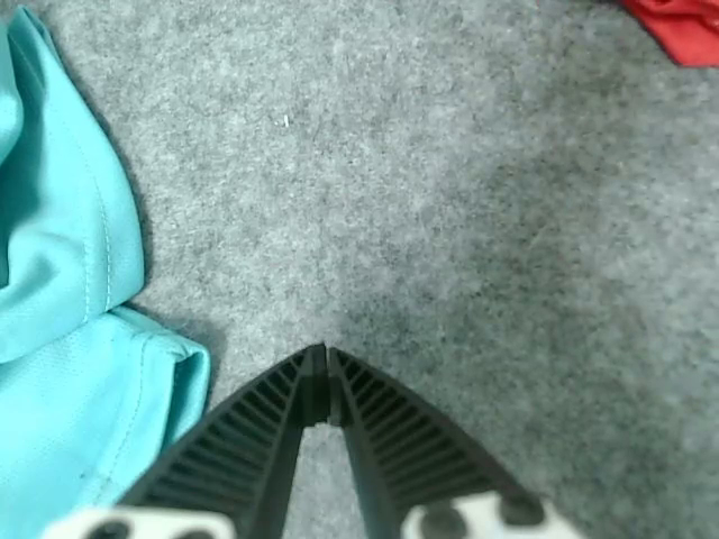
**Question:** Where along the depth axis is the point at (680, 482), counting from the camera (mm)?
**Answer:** About 128 millimetres.

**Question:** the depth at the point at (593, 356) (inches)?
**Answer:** About 5.4 inches.

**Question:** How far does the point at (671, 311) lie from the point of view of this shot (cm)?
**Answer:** About 13.5 centimetres.

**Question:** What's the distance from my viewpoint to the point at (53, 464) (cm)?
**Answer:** About 14.4 centimetres.

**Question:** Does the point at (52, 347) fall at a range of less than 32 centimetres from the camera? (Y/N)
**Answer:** Y.

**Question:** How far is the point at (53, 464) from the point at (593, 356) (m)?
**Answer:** About 0.153 metres.

